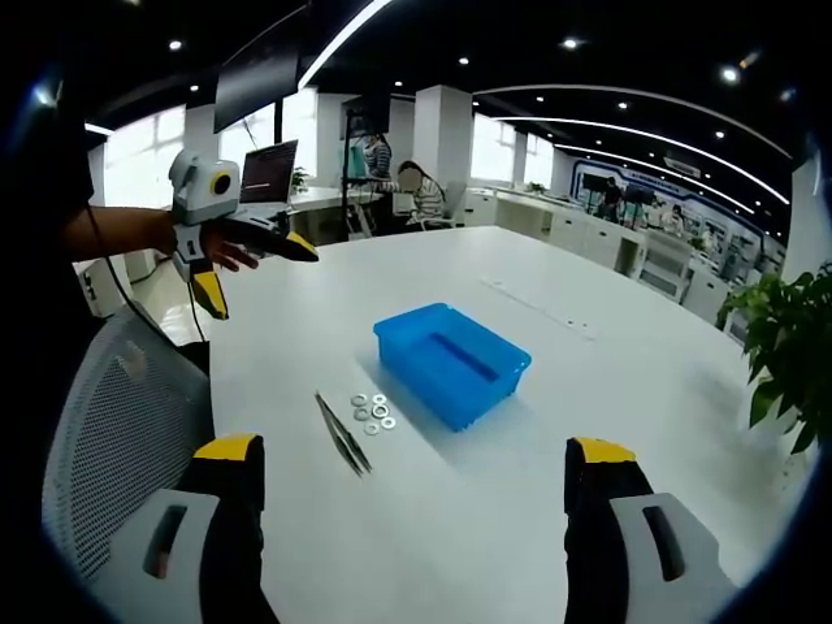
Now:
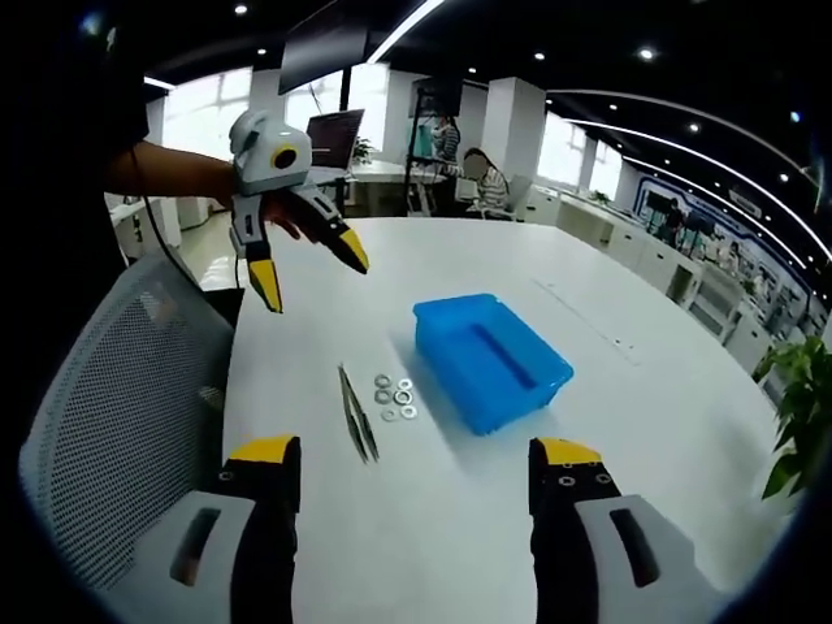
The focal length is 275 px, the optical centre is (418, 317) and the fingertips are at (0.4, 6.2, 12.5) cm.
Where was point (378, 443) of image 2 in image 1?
[368, 457]
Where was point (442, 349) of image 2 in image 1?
[407, 361]
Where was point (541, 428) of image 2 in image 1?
[512, 415]
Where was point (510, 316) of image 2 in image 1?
[464, 320]
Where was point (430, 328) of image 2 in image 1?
[392, 344]
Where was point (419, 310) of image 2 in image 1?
[379, 329]
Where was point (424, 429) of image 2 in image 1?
[405, 436]
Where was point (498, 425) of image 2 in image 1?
[473, 419]
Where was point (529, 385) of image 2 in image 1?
[493, 378]
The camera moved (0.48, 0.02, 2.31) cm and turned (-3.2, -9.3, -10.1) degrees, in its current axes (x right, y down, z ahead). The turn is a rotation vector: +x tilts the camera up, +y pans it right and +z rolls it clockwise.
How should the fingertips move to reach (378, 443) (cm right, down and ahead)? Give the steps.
Same point in image 1: (368, 457)
Lens distortion: too large to triangulate
Depth by eye ≈ 22.7 cm
Right of the camera ≈ -3.6 cm
Down from the camera ≈ 11.4 cm
From the fingertips = (right, down, depth) - fingertips = (-3.6, 11.4, 22.7) - (0.4, 6.2, 12.5) = (-4.0, 5.2, 10.2) cm
Between the fingers? no
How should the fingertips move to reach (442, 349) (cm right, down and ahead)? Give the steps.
Same point in image 1: (407, 361)
Lens distortion: small
Without the rotation = (407, 361) rotated by (3.2, 9.3, 10.1) degrees = (445, 347)
Shift in x = 445 - 442 = 3 px, too small to triangulate
Depth by eye ≈ 28.0 cm
Right of the camera = (x - centre x) * depth / focal length = (442 - 418) * 28.0 / 275 = 2.4 cm
Down from the camera = (y - centre y) * depth / focal length = (349 - 317) * 28.0 / 275 = 3.3 cm
From the fingertips = (right, down, depth) - fingertips = (2.4, 3.3, 28.0) - (0.4, 6.2, 12.5) = (2.0, -2.9, 15.5) cm
Between the fingers? no
